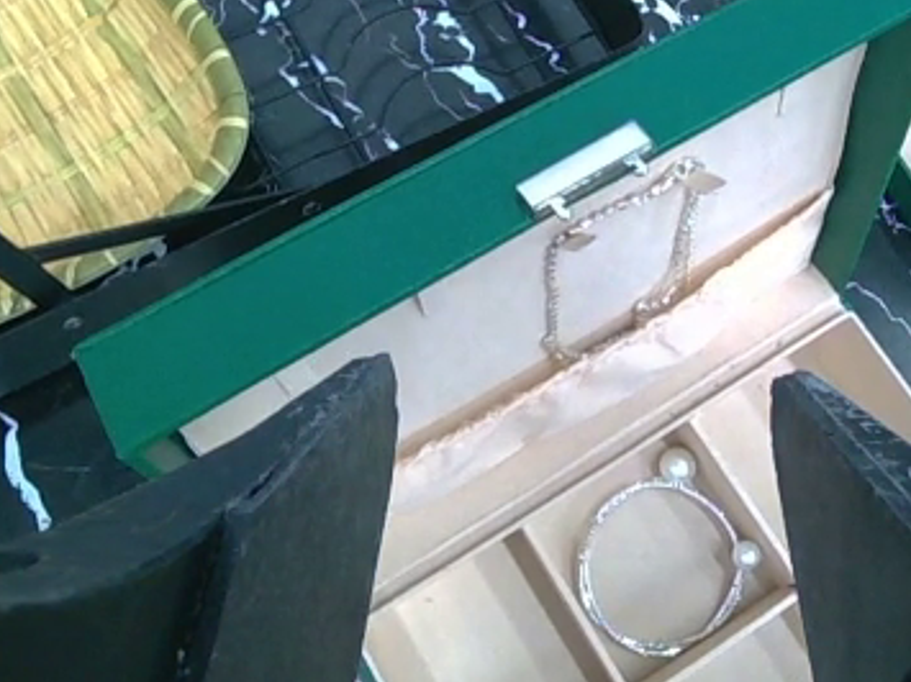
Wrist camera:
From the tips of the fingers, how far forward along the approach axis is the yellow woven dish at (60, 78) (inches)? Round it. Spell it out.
ten inches
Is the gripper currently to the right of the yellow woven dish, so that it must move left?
yes
